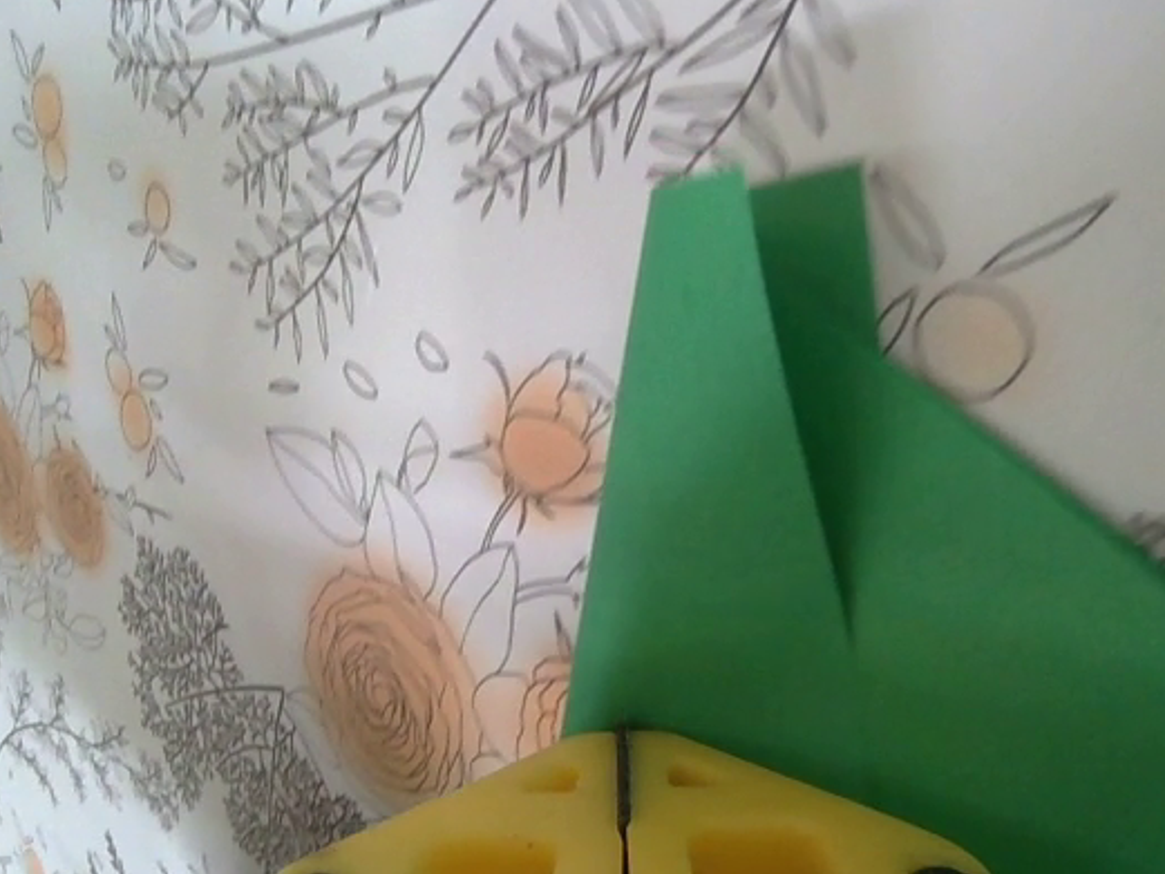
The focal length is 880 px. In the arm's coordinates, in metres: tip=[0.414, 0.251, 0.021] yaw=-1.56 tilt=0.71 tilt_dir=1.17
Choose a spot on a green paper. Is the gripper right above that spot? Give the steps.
Green paper: pixel (841, 591)
Spot straight below the gripper: (661, 744)
Gap right in the picture ~ 0.023 m
Gap up in the picture ~ 0.024 m
Picture right, in the arm's axes = (cos(yaw), sin(yaw)) = (cos(-1.56), sin(-1.56)) = (0.011, -1.000)
Picture up, in the arm's axes = (-sin(yaw), cos(yaw)) = (1.000, 0.011)
Move = gap right * picture right + gap up * picture up = 0.023 * (0.011, -1.000) + 0.024 * (1.000, 0.011) = (0.024, -0.023) m
Goal = tip + move = (0.414, 0.251) + (0.024, -0.023) = (0.438, 0.228) m
Length of the move = sqrt(0.024**2 + (-0.023)**2) = 0.033 m
Lined up (within 0.02 m)? 0.033 >= 0.02, so no
